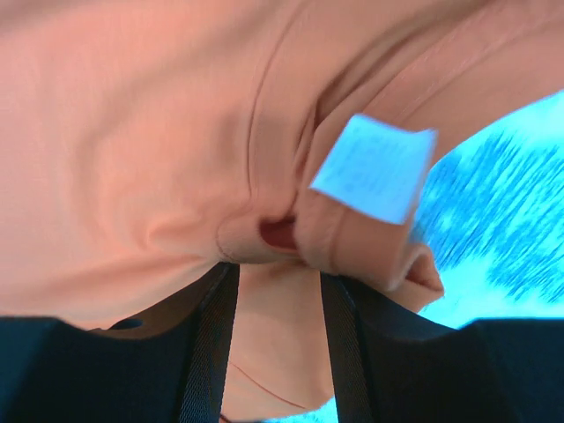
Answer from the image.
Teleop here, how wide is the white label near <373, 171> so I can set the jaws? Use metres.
The width of the white label near <373, 171> is 0.030 metres.
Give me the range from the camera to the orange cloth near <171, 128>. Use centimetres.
Seen from the camera, the orange cloth near <171, 128> lies at a depth of 12.8 centimetres.
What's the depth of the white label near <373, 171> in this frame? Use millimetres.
The estimated depth of the white label near <373, 171> from the camera is 111 millimetres.
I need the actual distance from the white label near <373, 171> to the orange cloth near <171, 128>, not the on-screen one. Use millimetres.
Measured point to point, the white label near <373, 171> and the orange cloth near <171, 128> are 74 millimetres apart.
